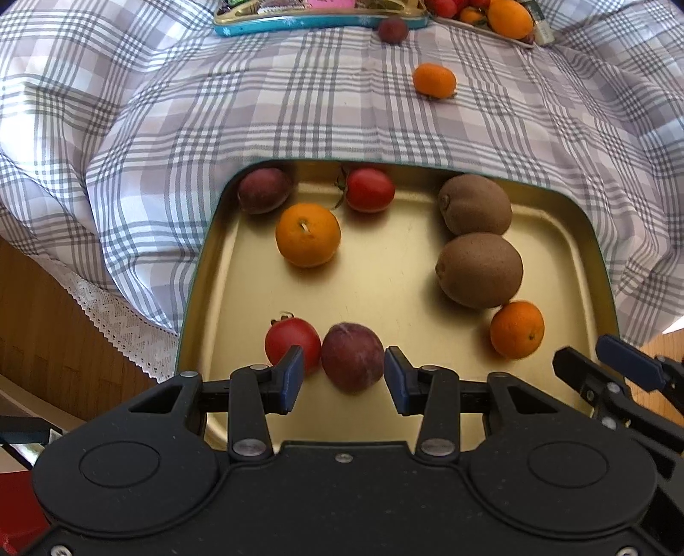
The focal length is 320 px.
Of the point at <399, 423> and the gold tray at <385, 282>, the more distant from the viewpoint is the gold tray at <385, 282>.
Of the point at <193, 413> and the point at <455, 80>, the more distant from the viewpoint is the point at <455, 80>.
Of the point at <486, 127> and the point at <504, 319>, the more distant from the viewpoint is the point at <486, 127>.
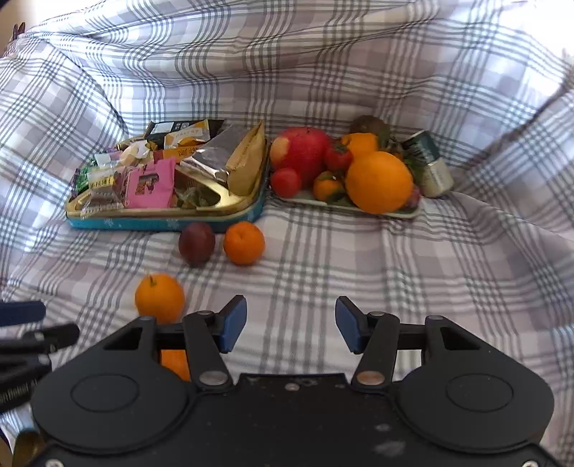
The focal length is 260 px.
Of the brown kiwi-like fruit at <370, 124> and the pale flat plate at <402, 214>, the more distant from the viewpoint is the brown kiwi-like fruit.
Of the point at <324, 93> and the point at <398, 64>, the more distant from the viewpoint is the point at <324, 93>.
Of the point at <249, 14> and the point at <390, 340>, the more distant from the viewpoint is the point at <249, 14>.
